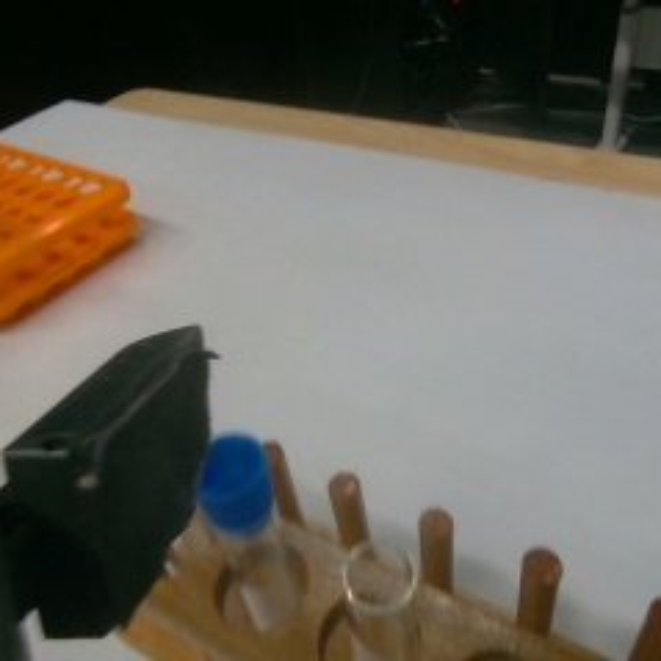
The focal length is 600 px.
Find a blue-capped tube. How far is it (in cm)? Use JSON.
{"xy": [239, 501], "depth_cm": 11.9}
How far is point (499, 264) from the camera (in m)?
0.372
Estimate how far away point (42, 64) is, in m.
1.261
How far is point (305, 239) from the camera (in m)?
0.415
